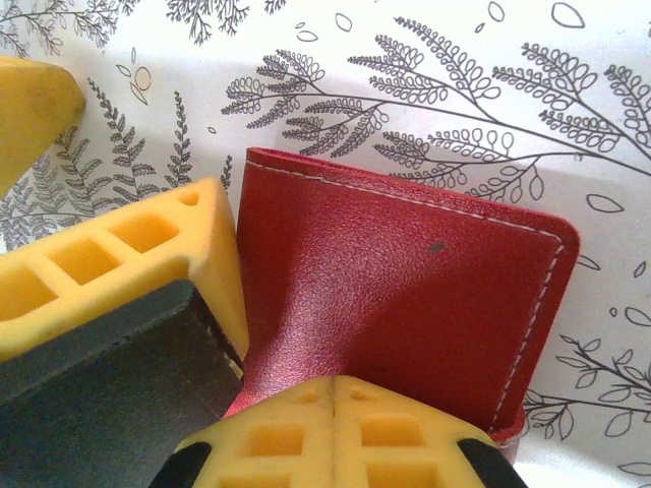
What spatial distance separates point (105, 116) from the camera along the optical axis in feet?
0.458

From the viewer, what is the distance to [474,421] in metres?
0.081

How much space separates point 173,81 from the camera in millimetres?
123

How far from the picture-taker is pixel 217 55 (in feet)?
0.373

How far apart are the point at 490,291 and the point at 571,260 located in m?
0.015

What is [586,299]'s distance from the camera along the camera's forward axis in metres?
0.082

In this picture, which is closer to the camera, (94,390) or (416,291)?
(94,390)

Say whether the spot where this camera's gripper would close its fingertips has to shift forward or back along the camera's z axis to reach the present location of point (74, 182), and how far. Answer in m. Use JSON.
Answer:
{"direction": "forward", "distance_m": 0.060}

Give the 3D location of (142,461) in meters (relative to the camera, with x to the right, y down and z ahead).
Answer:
(-0.033, 0.039, 0.071)

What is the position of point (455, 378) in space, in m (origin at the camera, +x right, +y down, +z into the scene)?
(0.026, 0.028, 0.081)

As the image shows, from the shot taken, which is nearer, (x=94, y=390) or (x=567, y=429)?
(x=94, y=390)

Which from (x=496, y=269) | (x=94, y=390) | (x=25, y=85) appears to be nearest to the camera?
(x=94, y=390)

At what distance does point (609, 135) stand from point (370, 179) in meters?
0.046

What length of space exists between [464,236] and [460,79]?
36 mm

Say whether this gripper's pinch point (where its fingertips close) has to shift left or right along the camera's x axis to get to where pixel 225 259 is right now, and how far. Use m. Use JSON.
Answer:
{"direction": "left", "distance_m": 0.022}

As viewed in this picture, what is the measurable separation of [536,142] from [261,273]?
6.7 centimetres

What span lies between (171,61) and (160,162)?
32 millimetres

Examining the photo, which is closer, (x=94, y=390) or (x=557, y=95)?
(x=94, y=390)

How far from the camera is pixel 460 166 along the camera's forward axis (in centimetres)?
8.9

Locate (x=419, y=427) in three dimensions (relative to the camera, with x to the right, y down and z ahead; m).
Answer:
(0.016, 0.032, 0.068)

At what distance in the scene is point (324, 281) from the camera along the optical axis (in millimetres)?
88

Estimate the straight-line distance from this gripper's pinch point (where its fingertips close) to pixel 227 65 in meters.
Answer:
0.094

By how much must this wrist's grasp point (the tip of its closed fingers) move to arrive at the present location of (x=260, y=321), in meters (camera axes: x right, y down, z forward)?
(-0.018, -0.016, 0.005)

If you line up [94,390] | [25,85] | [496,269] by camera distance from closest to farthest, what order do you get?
[94,390], [496,269], [25,85]

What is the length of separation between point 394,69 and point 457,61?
0.014 metres

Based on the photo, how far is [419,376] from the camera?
8.4cm

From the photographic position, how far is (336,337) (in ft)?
0.294
